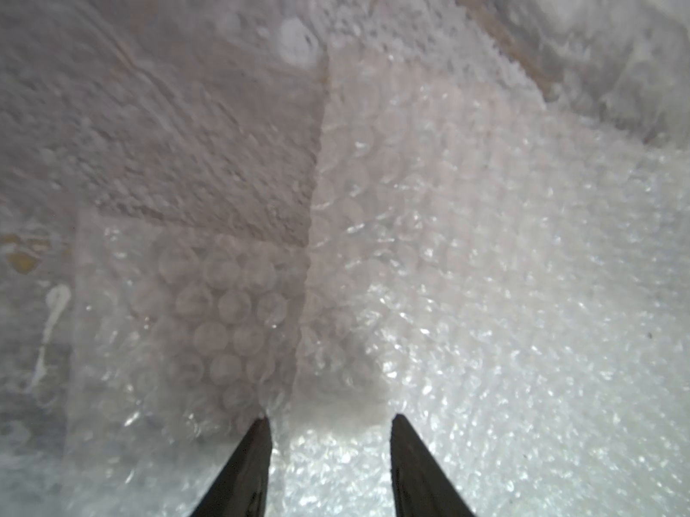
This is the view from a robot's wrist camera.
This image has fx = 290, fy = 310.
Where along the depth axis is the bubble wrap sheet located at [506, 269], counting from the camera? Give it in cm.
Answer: 11.2
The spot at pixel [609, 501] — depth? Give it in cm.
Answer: 17.4
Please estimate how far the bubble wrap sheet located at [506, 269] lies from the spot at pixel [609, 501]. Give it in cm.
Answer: 17.1
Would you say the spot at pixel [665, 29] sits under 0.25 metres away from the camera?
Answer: Yes.
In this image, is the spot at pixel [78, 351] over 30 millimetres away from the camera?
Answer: Yes.
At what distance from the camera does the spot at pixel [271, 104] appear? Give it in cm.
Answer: 7.6
